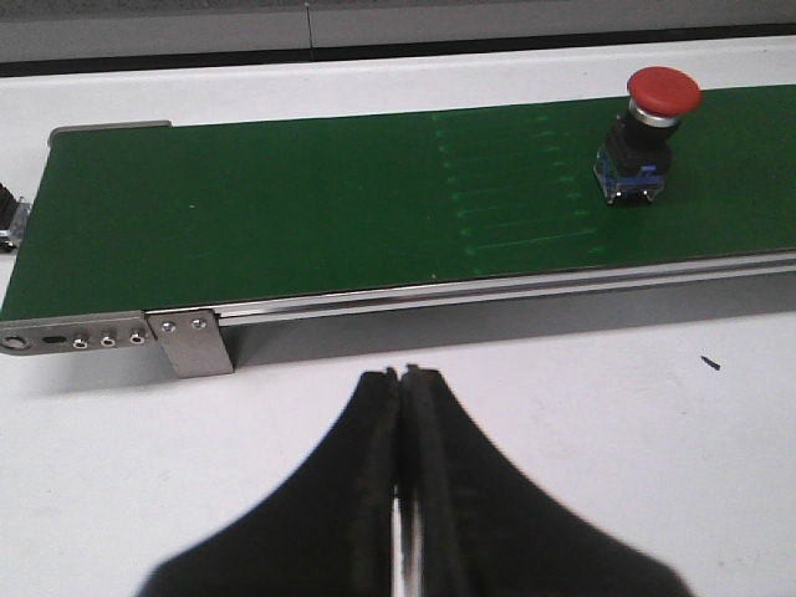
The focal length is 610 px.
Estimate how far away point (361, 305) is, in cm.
34.1
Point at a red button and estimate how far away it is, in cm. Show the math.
Location: (664, 92)
Endpoints: (629, 91), (700, 91)
Size in pixels = 700 - 629 = 71 px
Real size ~ 3.6 cm
Distance = focal length * real size / size in pixels = 610 * 3.6 / 71 = 30.9 cm
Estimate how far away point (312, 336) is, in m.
0.395
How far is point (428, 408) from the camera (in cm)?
10.1
